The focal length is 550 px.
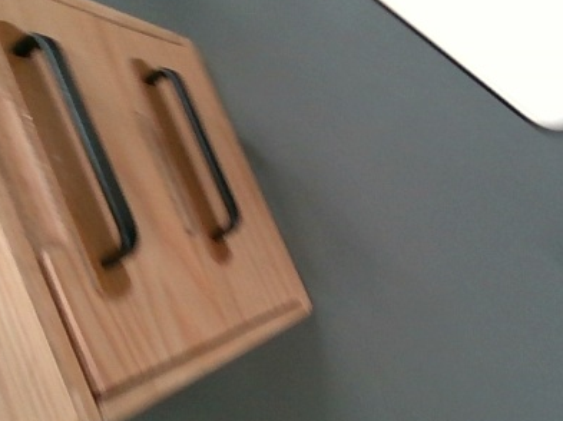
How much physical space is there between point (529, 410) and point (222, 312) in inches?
12.27

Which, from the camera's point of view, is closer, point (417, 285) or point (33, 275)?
point (33, 275)

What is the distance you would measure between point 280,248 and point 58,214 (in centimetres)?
28.5

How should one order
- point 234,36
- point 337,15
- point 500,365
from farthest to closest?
1. point 234,36
2. point 337,15
3. point 500,365

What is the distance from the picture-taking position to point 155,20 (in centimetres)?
66.2

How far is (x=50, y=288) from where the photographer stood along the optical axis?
1.050 feet

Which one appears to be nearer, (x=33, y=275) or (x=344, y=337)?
(x=33, y=275)

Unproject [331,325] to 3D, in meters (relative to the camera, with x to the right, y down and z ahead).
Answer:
(0.055, 0.126, 0.593)

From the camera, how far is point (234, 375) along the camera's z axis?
651 mm

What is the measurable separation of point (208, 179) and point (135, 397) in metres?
0.237

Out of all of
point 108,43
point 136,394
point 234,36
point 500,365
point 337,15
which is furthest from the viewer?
point 234,36

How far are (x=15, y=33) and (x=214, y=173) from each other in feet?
0.613

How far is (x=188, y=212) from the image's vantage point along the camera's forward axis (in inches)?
18.52

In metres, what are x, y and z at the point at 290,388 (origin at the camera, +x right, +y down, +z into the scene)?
(0.010, 0.205, 0.620)

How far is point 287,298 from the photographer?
1.833ft

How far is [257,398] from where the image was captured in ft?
2.098

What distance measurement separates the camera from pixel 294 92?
1.951 feet

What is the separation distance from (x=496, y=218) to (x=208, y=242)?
0.268m

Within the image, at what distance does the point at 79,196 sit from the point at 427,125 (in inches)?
13.08

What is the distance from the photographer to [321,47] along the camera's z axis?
1.902ft

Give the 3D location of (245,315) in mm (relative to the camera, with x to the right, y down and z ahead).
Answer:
(-31, 93, 480)

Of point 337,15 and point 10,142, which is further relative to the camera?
point 337,15

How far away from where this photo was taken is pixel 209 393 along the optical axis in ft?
2.193
